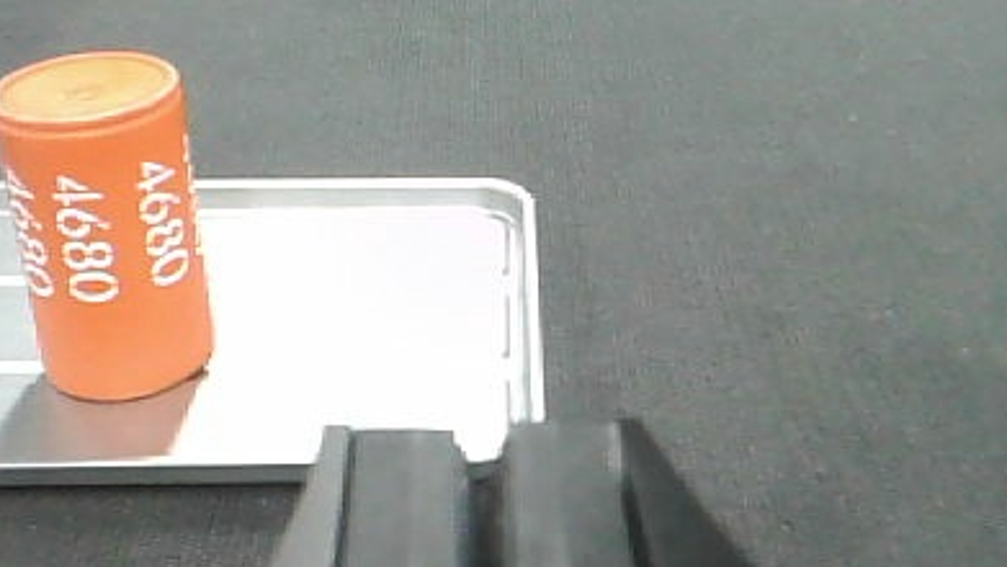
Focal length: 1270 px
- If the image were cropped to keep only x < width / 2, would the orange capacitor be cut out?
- No.
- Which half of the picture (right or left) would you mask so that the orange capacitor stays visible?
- Right.
